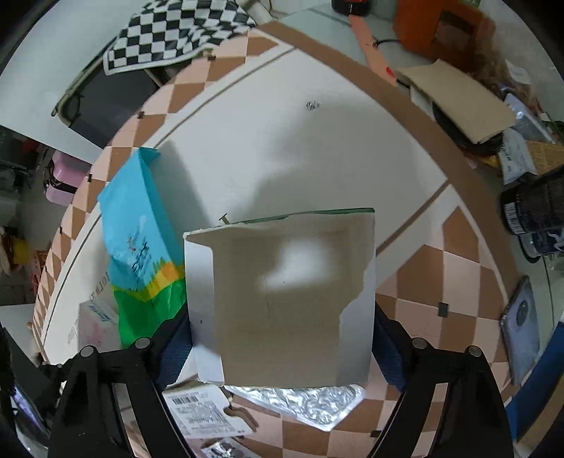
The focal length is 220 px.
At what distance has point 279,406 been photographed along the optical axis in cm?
14.8

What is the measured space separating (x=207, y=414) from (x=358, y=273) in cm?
20.3

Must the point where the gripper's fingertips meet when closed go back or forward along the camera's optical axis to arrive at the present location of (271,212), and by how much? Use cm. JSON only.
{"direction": "forward", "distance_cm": 3.5}

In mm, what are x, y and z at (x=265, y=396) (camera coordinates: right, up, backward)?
(-13, -135, -151)

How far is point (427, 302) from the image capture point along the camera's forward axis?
14.1 cm

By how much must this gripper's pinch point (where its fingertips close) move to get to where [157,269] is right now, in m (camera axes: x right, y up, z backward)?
(-0.087, 0.016, -0.004)

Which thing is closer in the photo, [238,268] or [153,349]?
[153,349]

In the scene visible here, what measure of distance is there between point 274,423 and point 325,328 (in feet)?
0.49

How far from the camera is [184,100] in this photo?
0.19 m

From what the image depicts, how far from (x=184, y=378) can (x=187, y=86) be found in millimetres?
316

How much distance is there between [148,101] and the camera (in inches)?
7.90

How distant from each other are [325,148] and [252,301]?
13.2cm

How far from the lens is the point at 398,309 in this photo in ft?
0.48

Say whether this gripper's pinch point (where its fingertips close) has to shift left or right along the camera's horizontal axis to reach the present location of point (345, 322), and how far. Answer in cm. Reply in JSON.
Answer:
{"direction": "right", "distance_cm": 2.5}

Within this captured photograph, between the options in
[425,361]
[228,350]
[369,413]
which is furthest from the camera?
[369,413]

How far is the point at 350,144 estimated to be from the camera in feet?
0.53

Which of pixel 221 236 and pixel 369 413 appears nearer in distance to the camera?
pixel 221 236

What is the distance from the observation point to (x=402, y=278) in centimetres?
14.7

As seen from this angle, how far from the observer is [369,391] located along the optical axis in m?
0.14

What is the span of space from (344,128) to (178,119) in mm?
168

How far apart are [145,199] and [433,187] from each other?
232mm

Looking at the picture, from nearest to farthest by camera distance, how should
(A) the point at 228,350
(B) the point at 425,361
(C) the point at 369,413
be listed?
(B) the point at 425,361 < (A) the point at 228,350 < (C) the point at 369,413

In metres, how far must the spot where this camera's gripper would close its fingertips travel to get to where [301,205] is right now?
0.07

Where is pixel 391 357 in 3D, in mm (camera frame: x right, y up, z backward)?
(44, -47, -69)

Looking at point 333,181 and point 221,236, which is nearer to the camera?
point 221,236

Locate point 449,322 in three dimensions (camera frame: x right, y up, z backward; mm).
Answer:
(146, -72, -136)

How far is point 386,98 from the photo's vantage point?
0.16 meters
